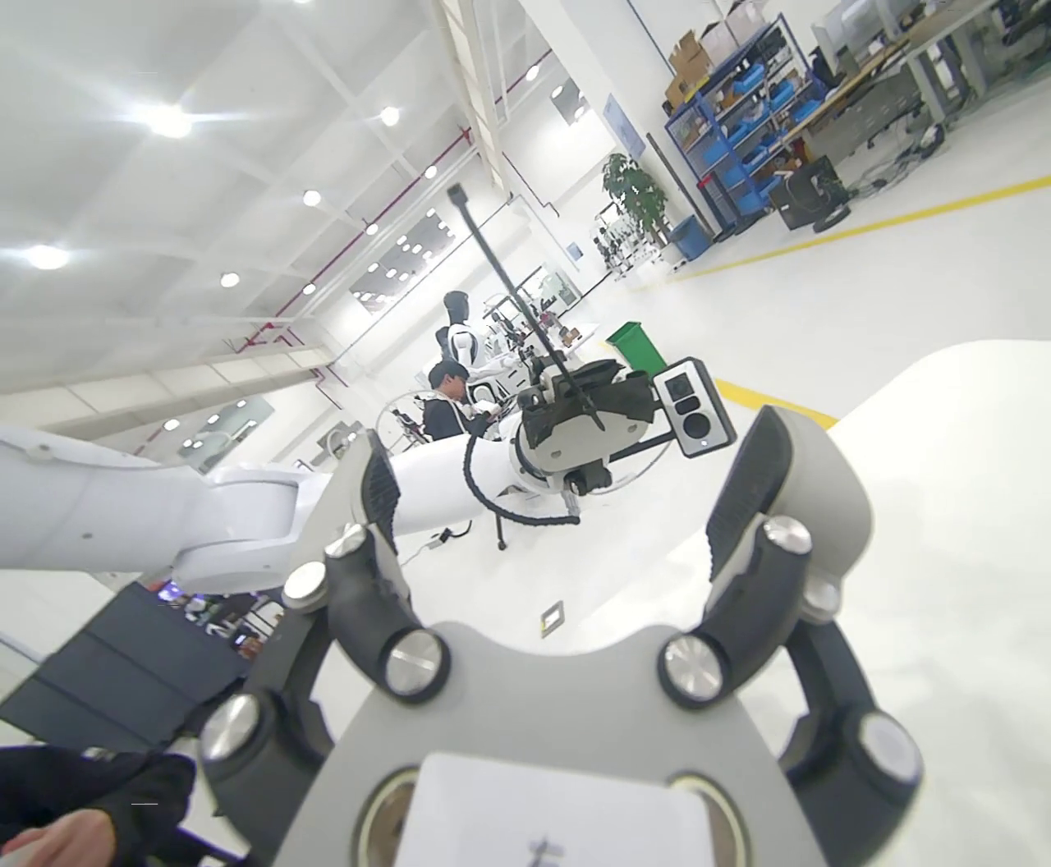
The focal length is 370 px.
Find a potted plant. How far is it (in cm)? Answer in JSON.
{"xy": [629, 185], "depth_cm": 477.2}
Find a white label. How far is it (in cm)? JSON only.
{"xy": [476, 811], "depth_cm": 4.2}
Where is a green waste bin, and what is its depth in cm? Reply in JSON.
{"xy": [629, 338], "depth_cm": 257.7}
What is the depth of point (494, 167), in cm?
616.0
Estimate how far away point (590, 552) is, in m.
1.716
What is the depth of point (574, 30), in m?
3.897
